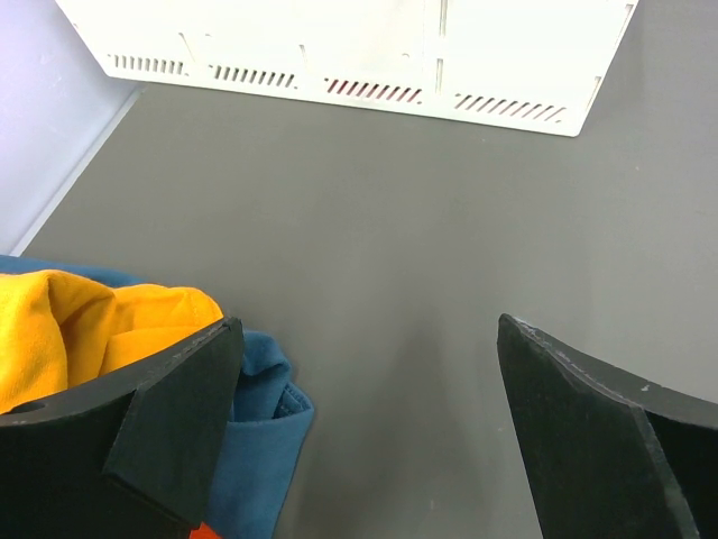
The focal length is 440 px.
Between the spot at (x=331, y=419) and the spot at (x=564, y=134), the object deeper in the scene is the spot at (x=564, y=134).
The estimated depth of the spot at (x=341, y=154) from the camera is 26.2 centimetres.
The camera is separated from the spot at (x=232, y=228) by 24.3 centimetres.
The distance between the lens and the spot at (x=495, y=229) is 22.7 centimetres.
